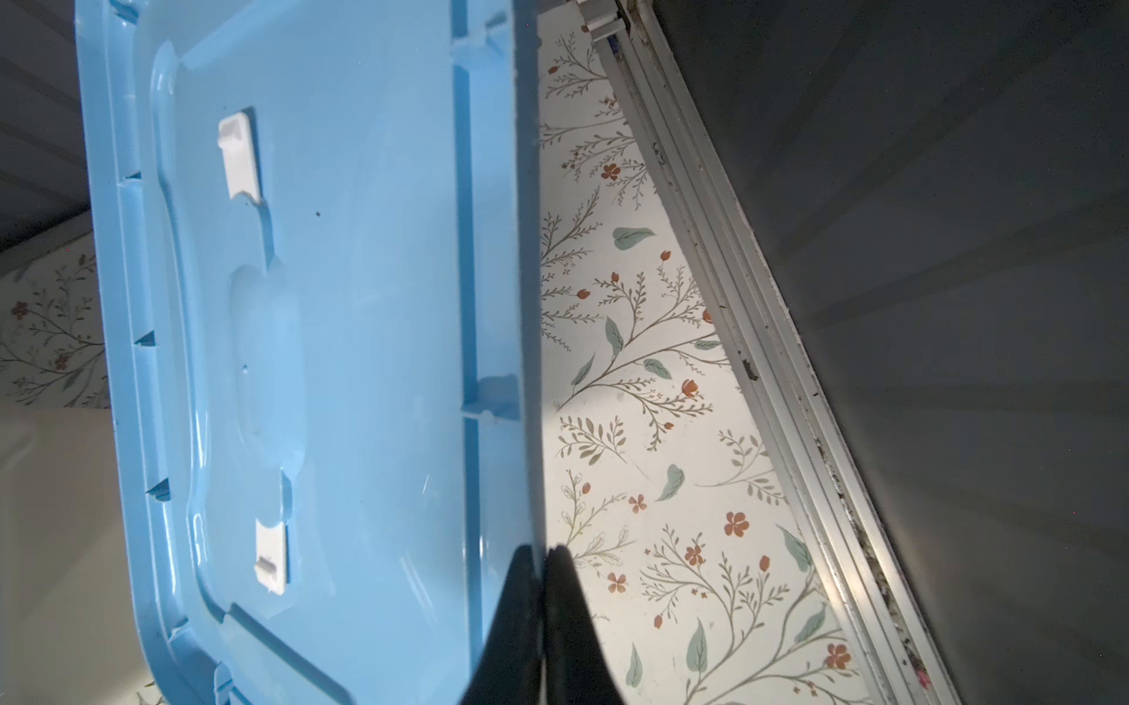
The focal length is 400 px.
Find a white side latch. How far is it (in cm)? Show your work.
Location: (237, 143)
Opposite edges: (230, 116), (245, 193)
Apparent size = sqrt((245 - 230)^2 + (193 - 116)^2) = 78 px
Actual size: about 2.6 cm
Depth = focal length * actual size / apparent size = 400 * 2.6 / 78 = 13.3 cm
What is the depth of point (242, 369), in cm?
15.6
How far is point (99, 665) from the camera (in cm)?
24.3
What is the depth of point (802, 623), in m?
0.267
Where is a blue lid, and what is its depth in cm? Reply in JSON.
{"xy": [323, 331], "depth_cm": 12.8}
